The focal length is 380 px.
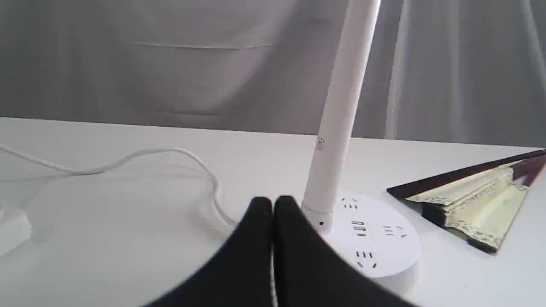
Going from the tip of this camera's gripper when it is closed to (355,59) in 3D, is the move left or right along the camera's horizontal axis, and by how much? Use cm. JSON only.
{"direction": "right", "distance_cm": 7.4}

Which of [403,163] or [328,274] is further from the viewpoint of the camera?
[403,163]

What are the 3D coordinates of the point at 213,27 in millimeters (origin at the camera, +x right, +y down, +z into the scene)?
(-202, -379, 1408)

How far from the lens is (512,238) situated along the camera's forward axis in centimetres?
47.0

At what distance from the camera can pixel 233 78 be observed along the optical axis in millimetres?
1464

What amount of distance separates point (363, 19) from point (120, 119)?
1405mm

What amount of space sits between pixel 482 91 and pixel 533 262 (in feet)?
3.419

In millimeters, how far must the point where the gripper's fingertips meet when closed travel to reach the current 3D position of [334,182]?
266

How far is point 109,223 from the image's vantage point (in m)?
0.452

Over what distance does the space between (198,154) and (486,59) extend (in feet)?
3.647

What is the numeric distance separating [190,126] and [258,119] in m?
0.282

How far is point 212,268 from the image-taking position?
75 mm

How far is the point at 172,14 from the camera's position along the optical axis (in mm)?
1401

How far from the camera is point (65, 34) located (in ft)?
4.750

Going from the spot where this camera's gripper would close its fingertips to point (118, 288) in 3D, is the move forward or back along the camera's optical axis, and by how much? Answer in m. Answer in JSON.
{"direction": "forward", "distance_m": 0.243}

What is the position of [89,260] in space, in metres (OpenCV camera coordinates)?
(-0.182, 0.132, 0.396)

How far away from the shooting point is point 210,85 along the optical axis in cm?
148.2

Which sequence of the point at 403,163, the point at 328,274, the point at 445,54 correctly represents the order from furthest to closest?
the point at 445,54 > the point at 403,163 > the point at 328,274

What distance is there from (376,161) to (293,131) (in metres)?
0.861

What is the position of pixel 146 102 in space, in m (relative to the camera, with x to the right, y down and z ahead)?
(-0.481, -0.115, 1.523)

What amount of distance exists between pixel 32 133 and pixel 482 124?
1.368 m

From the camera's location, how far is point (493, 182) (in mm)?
584

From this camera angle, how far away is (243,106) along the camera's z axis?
1495 mm

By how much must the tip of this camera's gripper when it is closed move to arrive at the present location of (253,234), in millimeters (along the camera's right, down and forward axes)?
(-5, -5, -31)

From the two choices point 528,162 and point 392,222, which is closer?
point 392,222

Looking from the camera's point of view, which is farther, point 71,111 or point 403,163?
point 71,111

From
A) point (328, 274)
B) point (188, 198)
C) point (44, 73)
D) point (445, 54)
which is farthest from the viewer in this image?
point (44, 73)
